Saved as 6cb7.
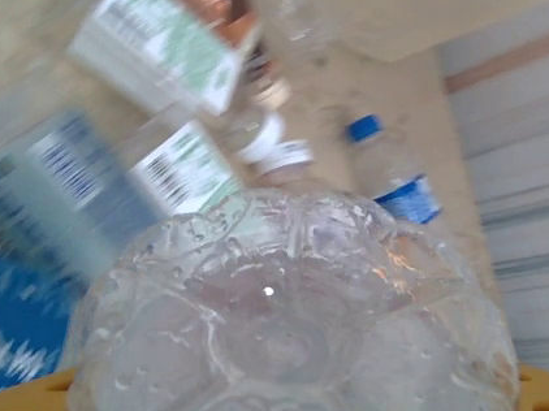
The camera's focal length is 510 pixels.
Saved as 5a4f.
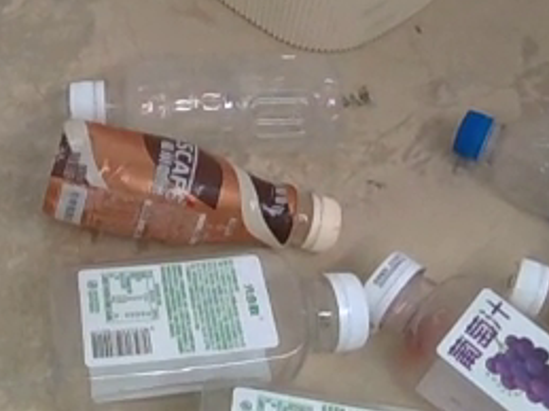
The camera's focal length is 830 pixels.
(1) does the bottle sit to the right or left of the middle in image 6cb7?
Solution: Right
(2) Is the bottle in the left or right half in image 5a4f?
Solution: Left
